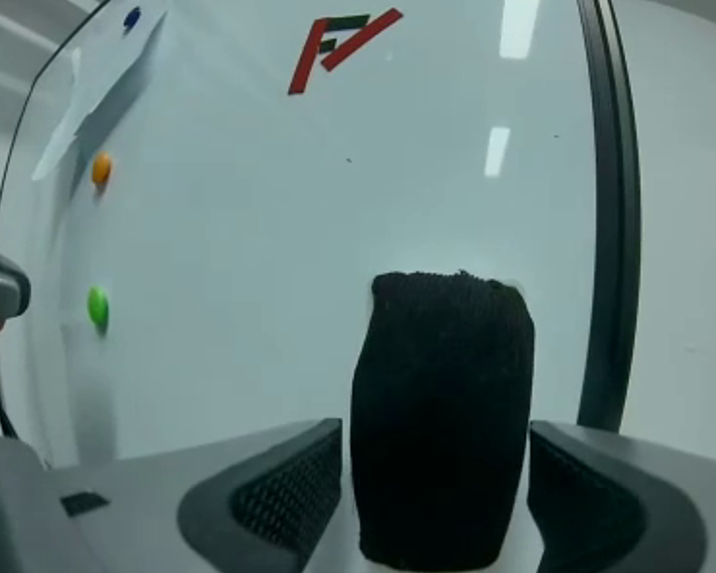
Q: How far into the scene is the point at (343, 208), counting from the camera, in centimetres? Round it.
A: approx. 13 cm
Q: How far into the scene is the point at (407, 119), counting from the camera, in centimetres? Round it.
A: approx. 12 cm
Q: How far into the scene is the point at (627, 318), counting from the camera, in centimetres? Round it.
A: approx. 9 cm
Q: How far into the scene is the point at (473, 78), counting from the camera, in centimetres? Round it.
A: approx. 11 cm
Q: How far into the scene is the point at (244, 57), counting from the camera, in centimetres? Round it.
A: approx. 17 cm
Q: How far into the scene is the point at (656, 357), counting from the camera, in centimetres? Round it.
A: approx. 8 cm
